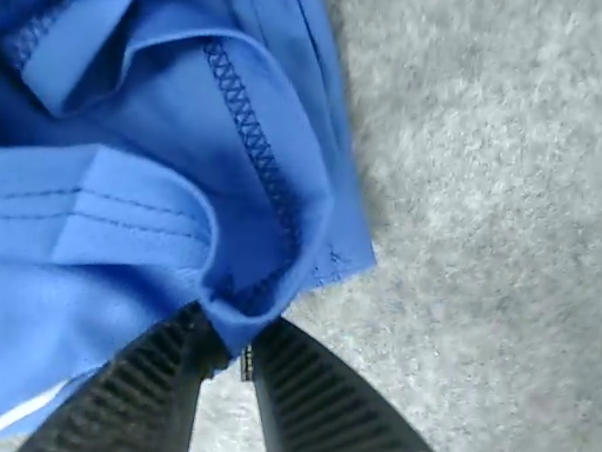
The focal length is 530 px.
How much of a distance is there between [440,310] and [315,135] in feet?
0.26

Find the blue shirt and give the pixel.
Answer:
(132, 173)

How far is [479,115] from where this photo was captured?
150 mm

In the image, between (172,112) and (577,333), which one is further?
(577,333)

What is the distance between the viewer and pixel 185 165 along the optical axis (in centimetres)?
14.1

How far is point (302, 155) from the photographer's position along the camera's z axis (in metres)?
0.14

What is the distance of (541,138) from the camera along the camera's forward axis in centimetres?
15.3

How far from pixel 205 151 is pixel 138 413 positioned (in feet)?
0.24

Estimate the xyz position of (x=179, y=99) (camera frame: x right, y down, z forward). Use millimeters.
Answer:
(-31, -32, 135)

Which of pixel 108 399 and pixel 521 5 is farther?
pixel 521 5

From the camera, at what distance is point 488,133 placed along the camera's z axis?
15.2 cm

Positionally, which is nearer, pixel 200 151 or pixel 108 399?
pixel 108 399

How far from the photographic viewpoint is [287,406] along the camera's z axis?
0.10 meters

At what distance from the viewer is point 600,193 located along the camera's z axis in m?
0.16

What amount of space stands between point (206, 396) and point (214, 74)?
0.395ft

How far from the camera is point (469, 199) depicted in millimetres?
160

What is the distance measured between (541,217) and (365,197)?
2.06 inches

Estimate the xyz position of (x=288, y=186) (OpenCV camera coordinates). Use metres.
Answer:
(-0.003, -0.010, 0.142)
